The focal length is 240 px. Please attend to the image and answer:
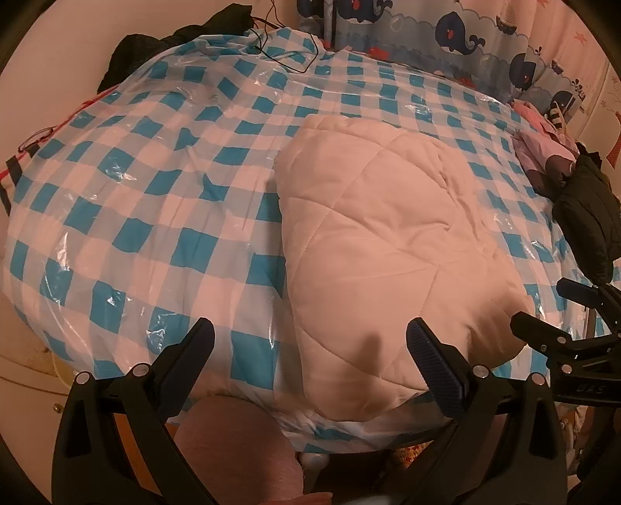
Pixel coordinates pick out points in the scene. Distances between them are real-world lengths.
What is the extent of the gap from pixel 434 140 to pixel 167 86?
60.3cm

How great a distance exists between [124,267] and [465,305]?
381 millimetres

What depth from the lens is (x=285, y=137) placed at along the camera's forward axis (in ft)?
1.510

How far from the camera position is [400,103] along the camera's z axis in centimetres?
58.3

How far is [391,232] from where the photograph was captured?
0.186 metres

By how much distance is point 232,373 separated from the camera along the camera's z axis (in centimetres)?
22.9

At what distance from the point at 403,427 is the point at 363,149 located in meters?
0.321

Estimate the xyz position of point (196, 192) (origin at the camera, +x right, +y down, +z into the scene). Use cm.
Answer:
(-18.0, -9.8, 34.4)

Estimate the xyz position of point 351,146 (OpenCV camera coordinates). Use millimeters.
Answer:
(42, -107, 220)

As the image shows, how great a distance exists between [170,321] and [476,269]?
0.324 metres

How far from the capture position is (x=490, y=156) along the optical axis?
1.630 ft

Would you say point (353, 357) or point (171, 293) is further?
point (171, 293)

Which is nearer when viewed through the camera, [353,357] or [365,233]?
[353,357]

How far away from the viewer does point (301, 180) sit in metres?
0.228

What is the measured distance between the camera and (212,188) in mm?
353

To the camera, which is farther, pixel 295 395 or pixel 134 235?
pixel 134 235

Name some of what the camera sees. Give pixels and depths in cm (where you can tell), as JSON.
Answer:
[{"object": "white quilt", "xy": [388, 248], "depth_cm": 17.6}, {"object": "dark jacket", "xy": [586, 217]}, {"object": "bed", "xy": [128, 202], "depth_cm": 30.0}]

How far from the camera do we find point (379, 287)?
0.158m
